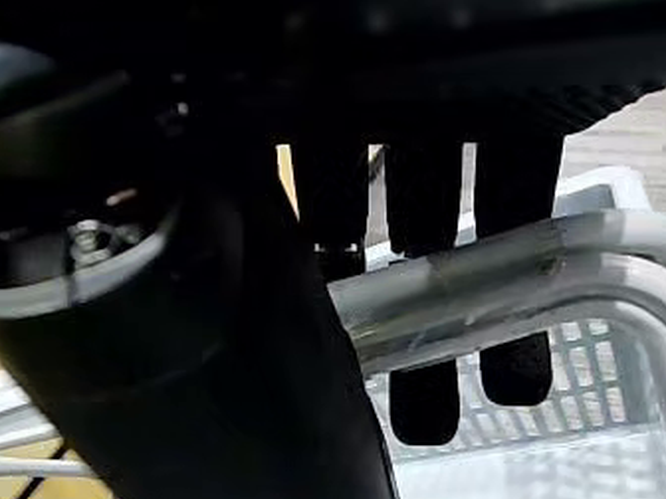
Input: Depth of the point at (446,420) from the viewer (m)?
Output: 0.145 m.
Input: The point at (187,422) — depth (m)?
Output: 0.060 m.
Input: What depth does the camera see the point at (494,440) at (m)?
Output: 0.399 m.
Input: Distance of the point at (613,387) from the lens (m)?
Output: 0.354 m.
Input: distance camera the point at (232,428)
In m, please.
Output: 0.062 m.
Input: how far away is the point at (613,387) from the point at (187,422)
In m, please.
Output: 0.356 m.
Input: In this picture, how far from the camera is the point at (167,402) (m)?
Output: 0.058 m.
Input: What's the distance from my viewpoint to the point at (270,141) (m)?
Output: 0.065 m.
